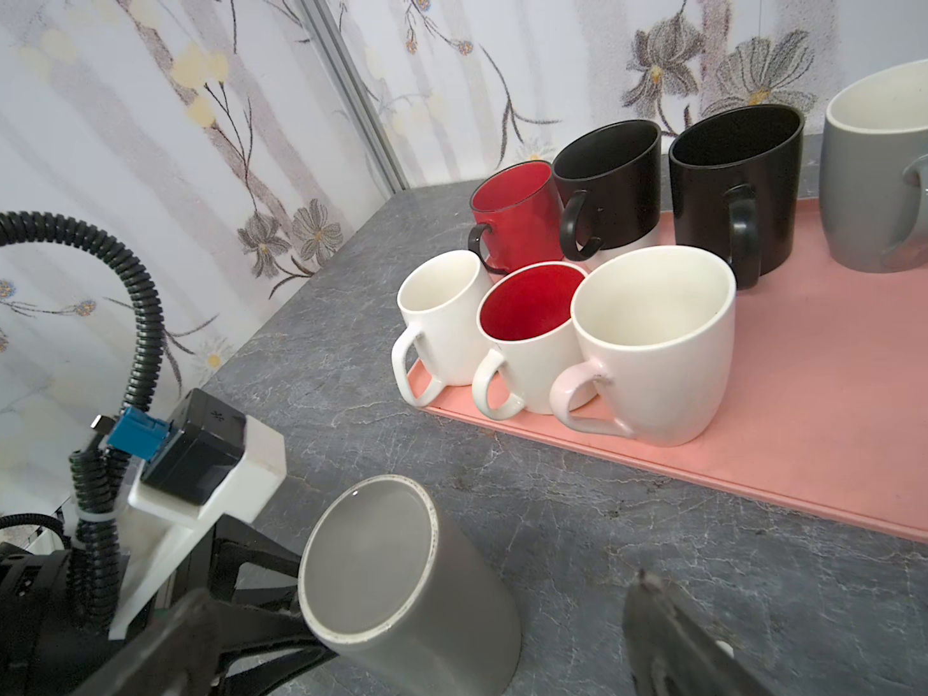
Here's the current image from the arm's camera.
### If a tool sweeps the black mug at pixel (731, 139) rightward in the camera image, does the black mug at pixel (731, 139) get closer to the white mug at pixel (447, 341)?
no

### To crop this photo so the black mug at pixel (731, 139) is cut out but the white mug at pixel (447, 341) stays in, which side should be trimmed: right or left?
right

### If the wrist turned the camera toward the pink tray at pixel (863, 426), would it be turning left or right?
right

